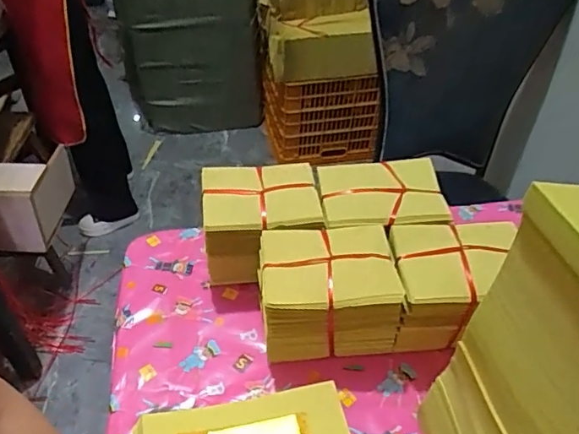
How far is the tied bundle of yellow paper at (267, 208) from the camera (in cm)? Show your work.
Endpoints: (202, 224), (324, 224)
Actual size ≈ 17.9 cm
Apparent size = 324 - 202 = 122 px
Focal length ≈ 510 px
Distance = focal length * actual size / apparent size = 510 * 17.9 / 122 = 74.8 cm
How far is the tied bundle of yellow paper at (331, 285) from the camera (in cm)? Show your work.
Endpoints: (260, 293), (405, 293)
Actual size ≈ 18.9 cm
Apparent size = 405 - 260 = 145 px
Distance = focal length * actual size / apparent size = 510 * 18.9 / 145 = 66.5 cm
